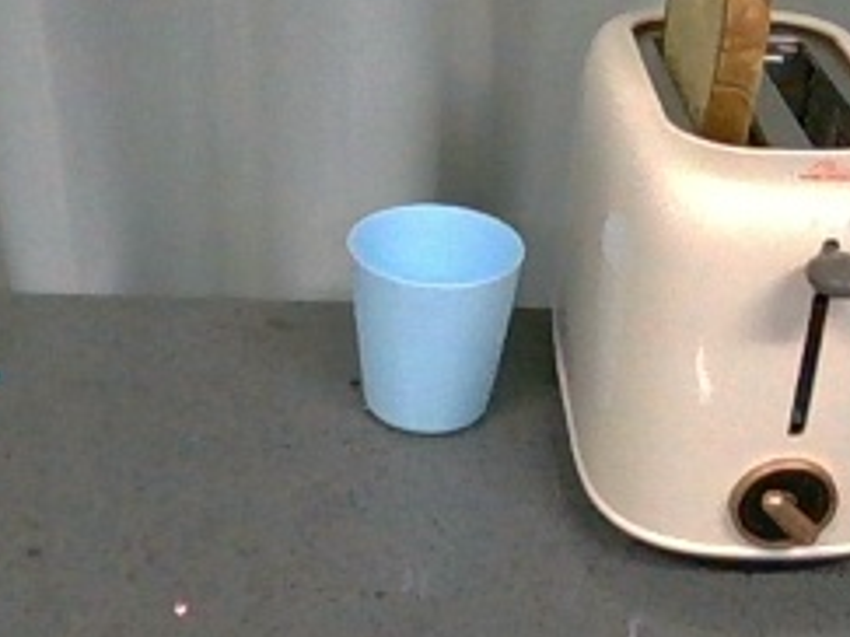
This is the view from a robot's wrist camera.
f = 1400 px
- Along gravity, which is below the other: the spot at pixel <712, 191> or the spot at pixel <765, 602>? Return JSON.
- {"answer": "spot at pixel <765, 602>"}
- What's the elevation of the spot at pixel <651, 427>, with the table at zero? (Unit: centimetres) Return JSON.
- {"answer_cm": 6.4}
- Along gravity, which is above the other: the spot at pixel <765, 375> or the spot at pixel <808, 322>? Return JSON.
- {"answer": "spot at pixel <808, 322>"}
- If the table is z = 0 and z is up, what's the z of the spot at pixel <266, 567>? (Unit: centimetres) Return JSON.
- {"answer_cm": 0.0}
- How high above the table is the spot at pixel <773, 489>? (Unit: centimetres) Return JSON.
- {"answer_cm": 4.9}
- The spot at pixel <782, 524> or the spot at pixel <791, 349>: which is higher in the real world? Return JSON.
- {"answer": "spot at pixel <791, 349>"}
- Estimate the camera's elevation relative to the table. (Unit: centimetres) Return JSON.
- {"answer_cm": 34.7}
